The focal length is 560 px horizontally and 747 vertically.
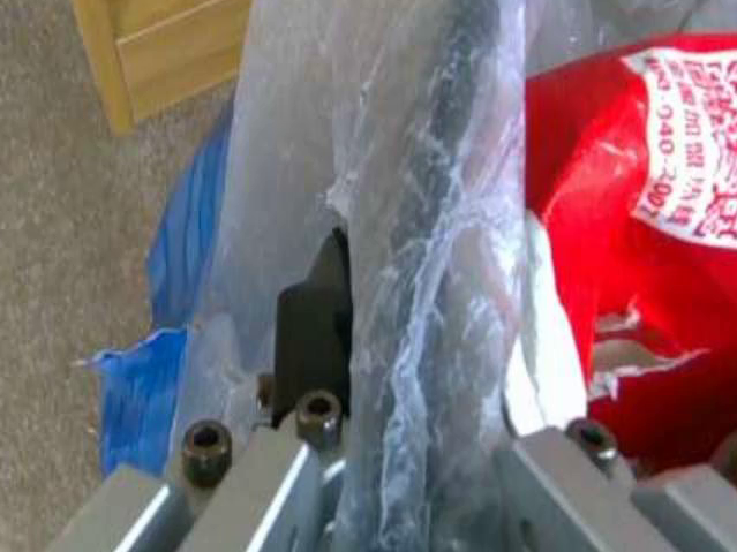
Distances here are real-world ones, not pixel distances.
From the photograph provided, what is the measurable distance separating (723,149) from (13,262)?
0.377 metres

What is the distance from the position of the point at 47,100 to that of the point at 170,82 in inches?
3.51

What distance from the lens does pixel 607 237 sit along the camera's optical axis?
90 millimetres

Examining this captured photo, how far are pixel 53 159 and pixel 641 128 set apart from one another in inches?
14.61

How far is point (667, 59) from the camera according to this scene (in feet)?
0.306

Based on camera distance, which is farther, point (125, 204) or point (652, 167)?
point (125, 204)

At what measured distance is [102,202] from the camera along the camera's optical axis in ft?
1.188

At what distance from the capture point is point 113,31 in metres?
0.295

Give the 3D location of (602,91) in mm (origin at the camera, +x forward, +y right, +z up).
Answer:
(89, 35, 21)

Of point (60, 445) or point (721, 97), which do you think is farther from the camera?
point (60, 445)

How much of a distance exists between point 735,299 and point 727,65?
28mm

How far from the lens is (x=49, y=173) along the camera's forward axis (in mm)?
354

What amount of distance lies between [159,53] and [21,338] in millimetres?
162

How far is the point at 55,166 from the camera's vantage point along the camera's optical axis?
35.7cm

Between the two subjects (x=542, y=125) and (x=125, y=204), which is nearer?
(x=542, y=125)

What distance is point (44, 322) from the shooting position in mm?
340

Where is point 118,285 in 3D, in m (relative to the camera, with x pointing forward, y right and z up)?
(0.357, -0.166, -0.004)

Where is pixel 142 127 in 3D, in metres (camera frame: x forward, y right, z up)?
(0.377, -0.157, 0.078)

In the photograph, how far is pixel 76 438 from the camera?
0.337m

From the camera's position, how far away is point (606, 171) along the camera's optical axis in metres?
0.086
